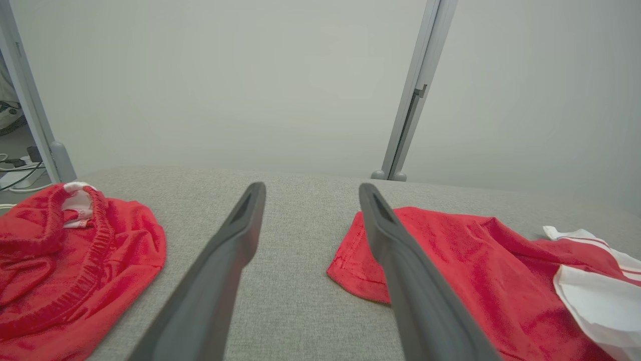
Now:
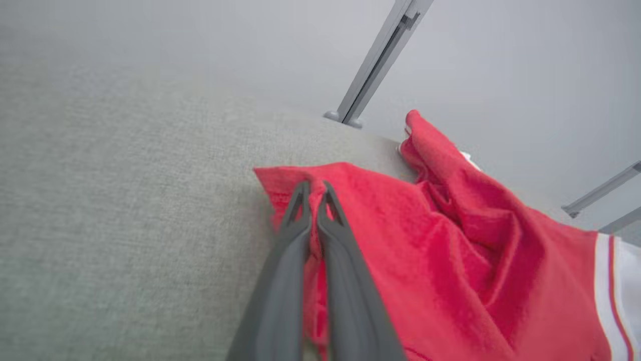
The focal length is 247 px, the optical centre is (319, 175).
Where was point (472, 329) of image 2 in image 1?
[489, 285]
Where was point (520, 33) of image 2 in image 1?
[517, 74]
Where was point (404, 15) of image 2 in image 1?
[415, 88]
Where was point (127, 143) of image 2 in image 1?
[272, 216]
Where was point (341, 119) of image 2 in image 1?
[387, 175]
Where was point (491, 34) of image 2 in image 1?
[491, 82]
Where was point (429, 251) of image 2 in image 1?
[456, 247]
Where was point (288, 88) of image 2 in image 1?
[338, 162]
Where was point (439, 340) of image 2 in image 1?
[468, 292]
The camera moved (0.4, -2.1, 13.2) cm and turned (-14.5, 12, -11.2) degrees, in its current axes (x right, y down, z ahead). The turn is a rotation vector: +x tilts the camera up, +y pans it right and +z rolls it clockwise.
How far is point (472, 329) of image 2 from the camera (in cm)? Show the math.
In image 1: (489, 285)
Lens distortion: small
Corrected for the turn = (489, 285) rotated by (14.5, -12, 11.2) degrees = (398, 230)
Parallax in y = 230 - 329 = -99 px
Pixels from centre = 230 - 175 = 55 px
Depth = (focal length * move down - pixels from centre * move ahead) / parallax = (247 * (-2.1) - 55 * 13.2) / (-99) = (-518.7 - 726) / (-99) = -1244.7 / (-99) = 12.6 cm
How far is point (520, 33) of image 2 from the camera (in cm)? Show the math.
In image 1: (517, 74)
Lens distortion: too large to triangulate
Depth by eye ~ 50.4 cm
